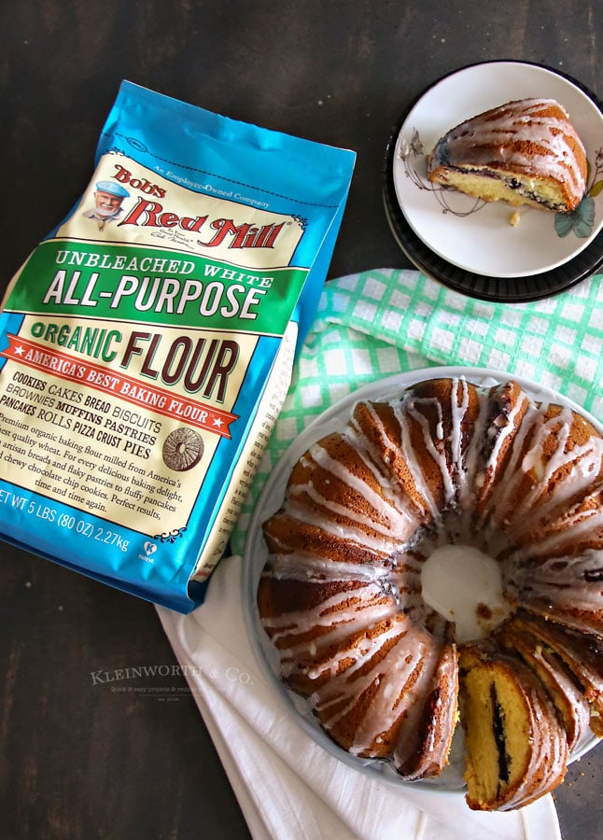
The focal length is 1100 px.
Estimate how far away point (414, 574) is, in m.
0.69
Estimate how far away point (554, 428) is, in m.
0.65
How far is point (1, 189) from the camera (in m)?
0.77
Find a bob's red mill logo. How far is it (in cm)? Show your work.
Position in the image: (194, 223)
Endpoints: (114, 176), (273, 245)
Size in the image = sqrt((273 - 114)**2 + (245 - 176)**2) = 173 px
Actual size ~ 10.8 cm
Distance from the camera = focal length * actual size / size in the image = 1100 * 10.8 / 173 = 68.7 cm
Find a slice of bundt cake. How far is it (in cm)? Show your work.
Position in the image: (515, 157)
Endpoints: (431, 153), (584, 159)
Size in the image = sqrt((584 - 431)**2 + (159 - 153)**2) = 153 px
Actual size ~ 9.7 cm
Distance from the camera = focal length * actual size / size in the image = 1100 * 9.7 / 153 = 69.7 cm
